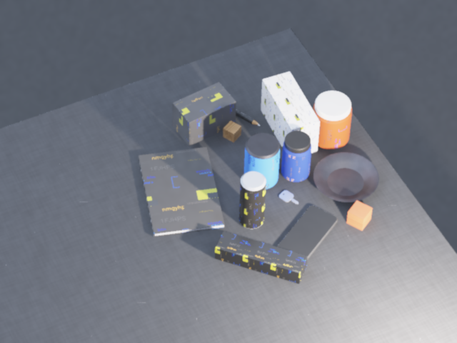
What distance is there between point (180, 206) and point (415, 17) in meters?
1.58

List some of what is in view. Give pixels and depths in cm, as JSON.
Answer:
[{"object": "block", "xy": [232, 131], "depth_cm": 384.3}, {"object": "book", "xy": [181, 191], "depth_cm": 375.3}]

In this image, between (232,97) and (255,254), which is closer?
(255,254)

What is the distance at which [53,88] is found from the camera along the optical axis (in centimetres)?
485.5

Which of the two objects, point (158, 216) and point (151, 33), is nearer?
point (158, 216)

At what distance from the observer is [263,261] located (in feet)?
11.81

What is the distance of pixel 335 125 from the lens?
378.6cm

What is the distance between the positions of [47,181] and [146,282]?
0.35m

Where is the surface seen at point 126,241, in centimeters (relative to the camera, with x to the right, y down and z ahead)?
(-21.4, 14.7, 367.5)

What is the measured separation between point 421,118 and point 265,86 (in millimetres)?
1072

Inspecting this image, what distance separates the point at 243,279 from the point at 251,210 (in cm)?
14.8

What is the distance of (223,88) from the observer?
12.668 feet

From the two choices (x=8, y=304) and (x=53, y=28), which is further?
(x=53, y=28)

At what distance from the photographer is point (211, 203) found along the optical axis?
373.4 centimetres

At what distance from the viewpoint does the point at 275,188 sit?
148.73 inches

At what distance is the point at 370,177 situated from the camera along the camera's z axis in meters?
3.79

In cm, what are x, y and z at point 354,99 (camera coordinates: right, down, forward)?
(35.0, -19.9, 485.2)

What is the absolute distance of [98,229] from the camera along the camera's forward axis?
369.5 cm
